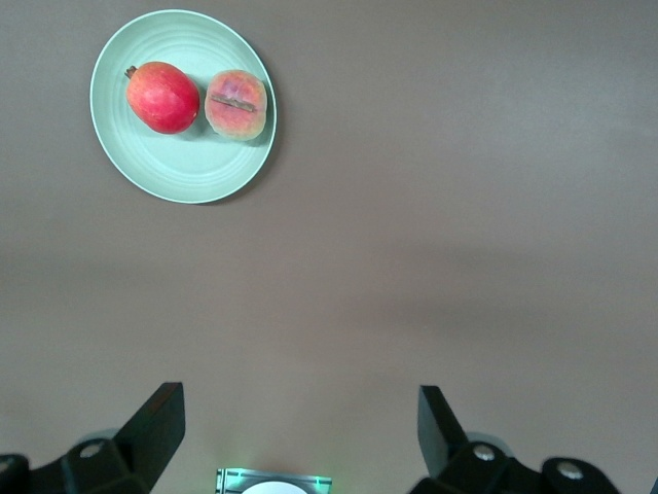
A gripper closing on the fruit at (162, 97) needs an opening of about 8 centimeters.
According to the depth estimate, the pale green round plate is 53 centimeters from the camera.
